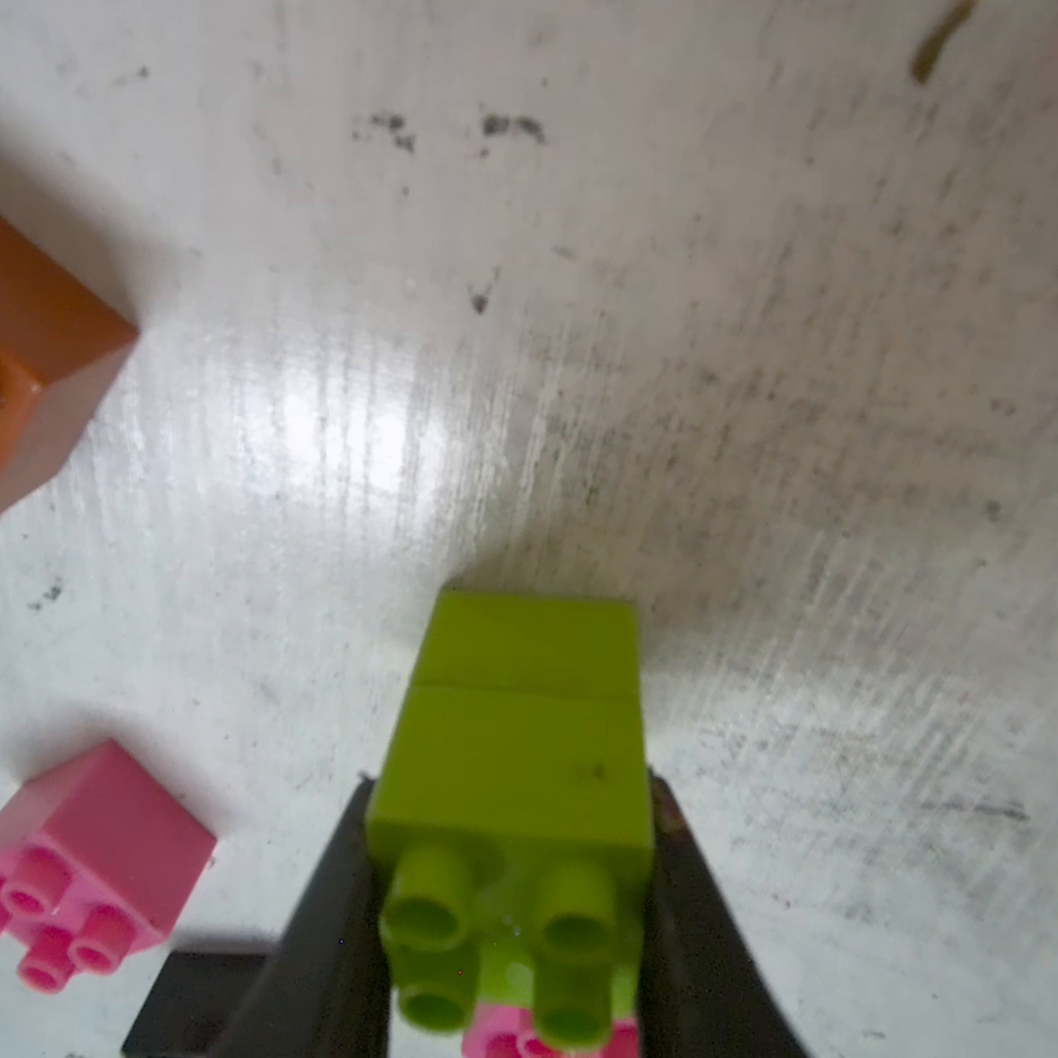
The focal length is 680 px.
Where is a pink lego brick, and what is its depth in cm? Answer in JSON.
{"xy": [84, 867], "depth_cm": 11.8}
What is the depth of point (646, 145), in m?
0.081
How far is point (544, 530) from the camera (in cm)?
10.3
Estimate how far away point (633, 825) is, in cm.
7.3
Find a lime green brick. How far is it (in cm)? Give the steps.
Pixel: (512, 791)
Endpoints: (369, 811), (651, 829)
Size in pixels = √((651 − 369)² + (829 − 811)²) = 283 px
True size ≈ 3.1 cm
Distance from the camera = focal length × true size ÷ size in pixels = 680 × 3.1 ÷ 283 = 7.4 cm
